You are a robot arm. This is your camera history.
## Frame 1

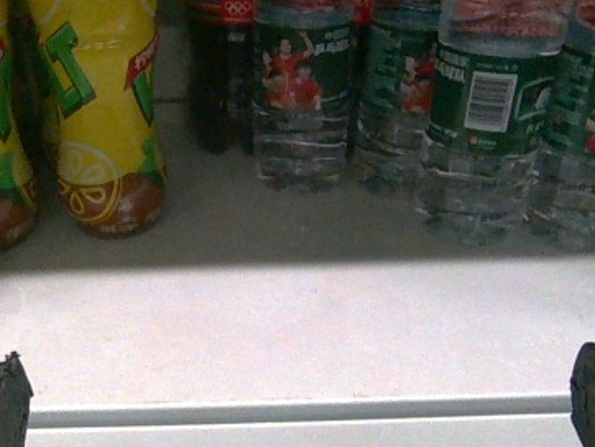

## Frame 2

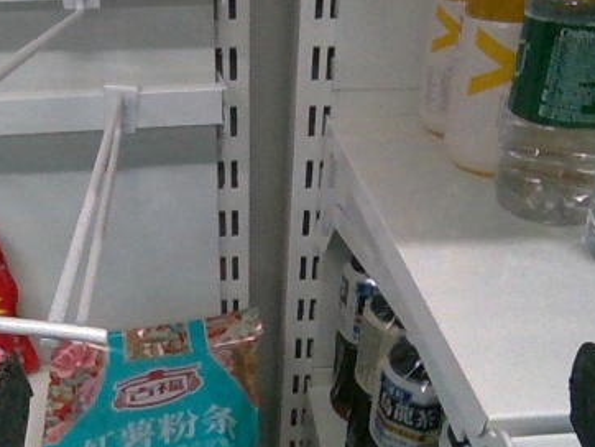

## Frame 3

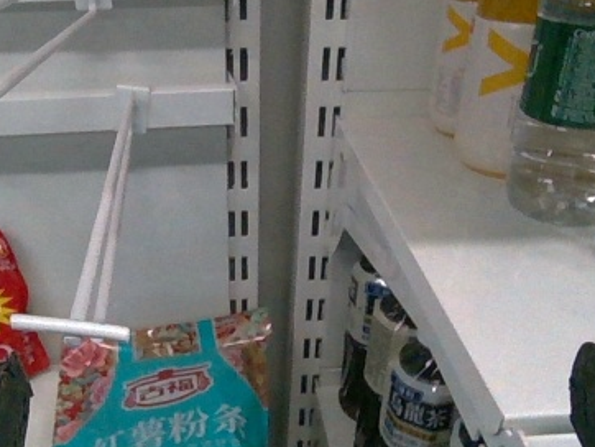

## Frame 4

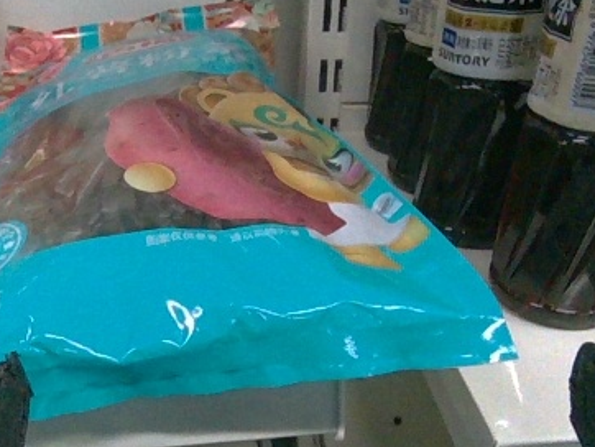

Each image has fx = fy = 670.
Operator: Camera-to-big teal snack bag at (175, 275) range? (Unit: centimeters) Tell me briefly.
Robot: About 20.0 centimeters.
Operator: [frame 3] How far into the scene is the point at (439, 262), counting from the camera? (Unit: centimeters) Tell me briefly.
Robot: Depth: 36.7 centimeters.
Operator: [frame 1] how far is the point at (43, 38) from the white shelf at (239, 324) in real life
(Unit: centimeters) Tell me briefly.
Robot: My estimate is 17.9 centimeters.
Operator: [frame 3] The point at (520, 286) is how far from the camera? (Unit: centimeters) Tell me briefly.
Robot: Its depth is about 34.9 centimeters.
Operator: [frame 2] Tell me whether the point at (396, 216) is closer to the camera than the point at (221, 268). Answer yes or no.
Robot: yes
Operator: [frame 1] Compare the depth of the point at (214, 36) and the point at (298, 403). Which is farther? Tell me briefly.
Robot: The point at (214, 36), I'd say.
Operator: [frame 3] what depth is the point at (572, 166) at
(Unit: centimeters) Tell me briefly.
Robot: That's 38.9 centimeters.
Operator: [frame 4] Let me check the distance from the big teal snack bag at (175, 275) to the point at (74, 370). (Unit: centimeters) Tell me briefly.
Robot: Just about 4.0 centimeters.
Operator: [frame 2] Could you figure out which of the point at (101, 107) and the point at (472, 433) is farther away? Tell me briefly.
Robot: That would be the point at (101, 107).
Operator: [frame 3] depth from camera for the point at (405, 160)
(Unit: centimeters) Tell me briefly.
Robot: The point at (405, 160) sits about 48.4 centimeters away.
